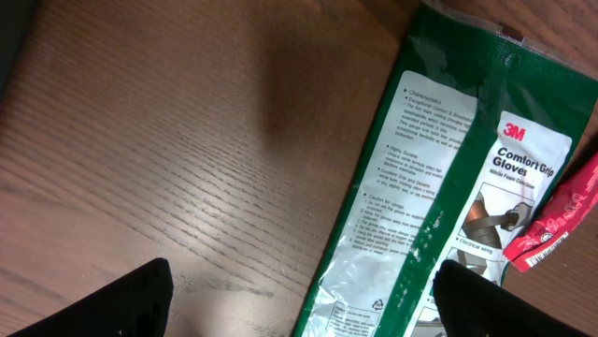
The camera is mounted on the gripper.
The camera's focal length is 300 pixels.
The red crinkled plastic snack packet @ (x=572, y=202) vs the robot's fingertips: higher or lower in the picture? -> higher
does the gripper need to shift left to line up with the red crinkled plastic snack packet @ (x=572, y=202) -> nope
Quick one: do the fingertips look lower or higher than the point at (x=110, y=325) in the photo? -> higher
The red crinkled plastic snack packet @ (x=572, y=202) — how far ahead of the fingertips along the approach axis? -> ~4.0 in
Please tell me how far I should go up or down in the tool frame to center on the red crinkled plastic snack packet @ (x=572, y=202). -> down by 1.4 in
